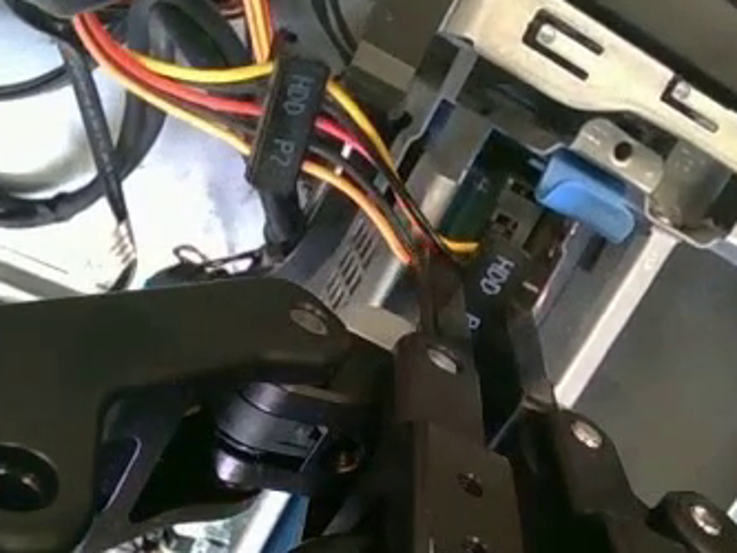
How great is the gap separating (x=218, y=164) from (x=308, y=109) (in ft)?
0.53

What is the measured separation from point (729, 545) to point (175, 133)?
221 millimetres

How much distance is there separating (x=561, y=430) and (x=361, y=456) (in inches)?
1.20

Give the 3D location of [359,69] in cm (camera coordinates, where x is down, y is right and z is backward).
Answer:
(-2.8, -0.1, -12.4)

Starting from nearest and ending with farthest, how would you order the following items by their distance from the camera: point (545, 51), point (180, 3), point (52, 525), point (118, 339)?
point (52, 525), point (118, 339), point (545, 51), point (180, 3)

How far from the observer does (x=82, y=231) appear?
0.29 m

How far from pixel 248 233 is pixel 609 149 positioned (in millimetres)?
176

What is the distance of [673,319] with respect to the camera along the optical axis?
0.23 metres

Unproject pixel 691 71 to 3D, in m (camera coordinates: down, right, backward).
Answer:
(-0.030, 0.047, -0.127)

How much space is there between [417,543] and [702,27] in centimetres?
8.7

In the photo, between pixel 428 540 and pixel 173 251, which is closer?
pixel 428 540

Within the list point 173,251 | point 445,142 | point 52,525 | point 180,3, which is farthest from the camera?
point 173,251

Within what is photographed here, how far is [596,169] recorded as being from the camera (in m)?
0.14

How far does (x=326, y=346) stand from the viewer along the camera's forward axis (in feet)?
0.36

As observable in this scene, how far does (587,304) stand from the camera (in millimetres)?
160

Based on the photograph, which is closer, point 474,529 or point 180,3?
point 474,529

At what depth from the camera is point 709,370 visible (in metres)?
0.20

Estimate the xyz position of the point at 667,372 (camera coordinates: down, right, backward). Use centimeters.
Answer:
(2.5, 7.9, -22.5)

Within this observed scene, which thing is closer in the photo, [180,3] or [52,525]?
[52,525]

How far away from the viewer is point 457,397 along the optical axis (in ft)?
0.38

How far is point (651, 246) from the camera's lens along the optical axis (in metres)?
0.15

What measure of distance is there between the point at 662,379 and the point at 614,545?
0.14 meters

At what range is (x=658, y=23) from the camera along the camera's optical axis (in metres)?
0.12
